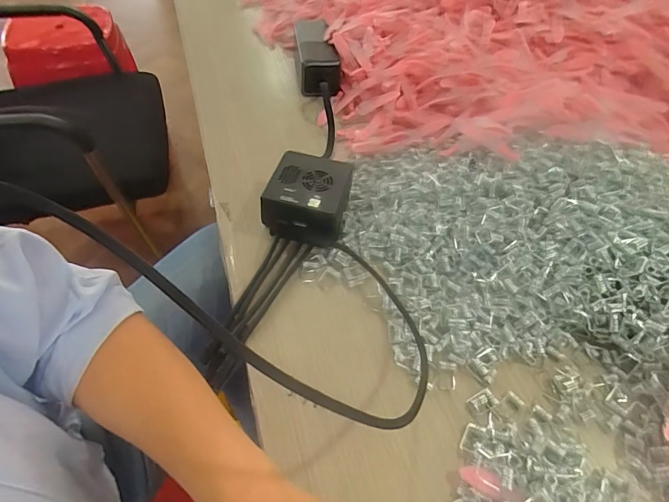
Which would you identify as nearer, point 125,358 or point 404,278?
point 125,358

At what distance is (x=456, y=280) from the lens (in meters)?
0.380

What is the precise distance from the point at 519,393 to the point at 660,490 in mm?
103

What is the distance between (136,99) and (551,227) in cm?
115.9

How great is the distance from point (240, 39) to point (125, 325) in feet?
1.853

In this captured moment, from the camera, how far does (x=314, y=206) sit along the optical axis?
38.5cm

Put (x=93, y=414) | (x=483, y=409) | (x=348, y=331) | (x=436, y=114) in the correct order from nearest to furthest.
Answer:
(x=93, y=414) < (x=483, y=409) < (x=348, y=331) < (x=436, y=114)

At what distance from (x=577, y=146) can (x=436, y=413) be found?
0.998 feet

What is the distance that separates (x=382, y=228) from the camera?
40.7 centimetres

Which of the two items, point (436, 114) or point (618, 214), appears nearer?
point (618, 214)

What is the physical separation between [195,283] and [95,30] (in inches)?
42.52

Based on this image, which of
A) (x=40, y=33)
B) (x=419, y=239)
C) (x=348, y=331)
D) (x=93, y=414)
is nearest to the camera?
(x=93, y=414)

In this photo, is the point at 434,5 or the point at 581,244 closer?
the point at 581,244

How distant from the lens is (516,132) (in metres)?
0.446

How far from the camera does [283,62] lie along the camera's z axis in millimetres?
645

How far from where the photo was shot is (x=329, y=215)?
382 millimetres

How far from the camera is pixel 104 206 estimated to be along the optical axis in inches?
37.49

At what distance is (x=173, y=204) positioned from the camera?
141.4 centimetres

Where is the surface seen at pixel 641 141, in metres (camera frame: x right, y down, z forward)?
(0.329, -0.117, 0.445)

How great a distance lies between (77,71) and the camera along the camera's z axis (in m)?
1.282

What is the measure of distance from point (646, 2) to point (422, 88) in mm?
339

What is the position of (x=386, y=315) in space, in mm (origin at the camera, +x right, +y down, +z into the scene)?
(45, 57, 362)

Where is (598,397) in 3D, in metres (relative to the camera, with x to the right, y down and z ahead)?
(0.207, 0.115, 0.325)
